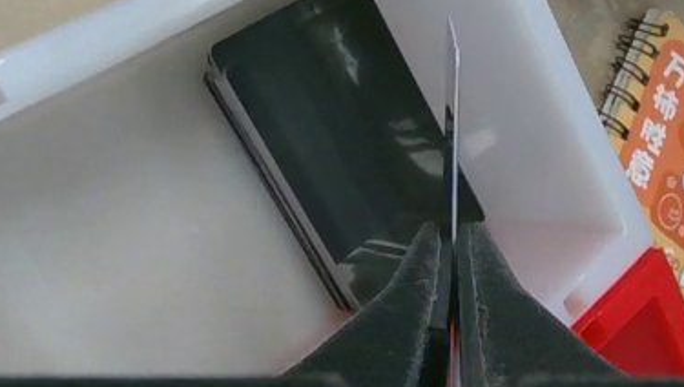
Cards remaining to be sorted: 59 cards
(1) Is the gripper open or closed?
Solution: The gripper is closed, with its fingertips together around a thin, flat item.
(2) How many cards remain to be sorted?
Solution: There are 59 cards remaining to be sorted.
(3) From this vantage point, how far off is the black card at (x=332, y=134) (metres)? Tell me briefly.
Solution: About 0.232 meters from the camera.
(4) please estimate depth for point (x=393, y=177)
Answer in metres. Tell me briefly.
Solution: Around 0.240 meters.
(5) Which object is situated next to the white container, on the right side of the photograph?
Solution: A spiral-bound notebook with an orange cover is next to the white container.
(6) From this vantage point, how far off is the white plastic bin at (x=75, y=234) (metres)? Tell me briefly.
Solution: About 0.226 meters from the camera.
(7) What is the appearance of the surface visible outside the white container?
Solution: A plain beige or tan surface
